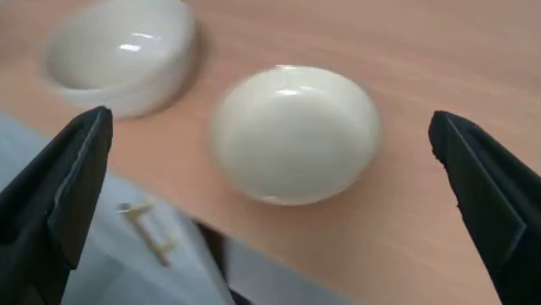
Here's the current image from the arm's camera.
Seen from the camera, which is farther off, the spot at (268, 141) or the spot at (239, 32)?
The spot at (239, 32)
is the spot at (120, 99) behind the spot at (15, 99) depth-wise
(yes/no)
No
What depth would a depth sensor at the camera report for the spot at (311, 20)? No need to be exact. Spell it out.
Forty-four centimetres
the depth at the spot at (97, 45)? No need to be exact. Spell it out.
Forty-one centimetres
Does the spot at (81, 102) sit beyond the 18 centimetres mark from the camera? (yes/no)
Yes
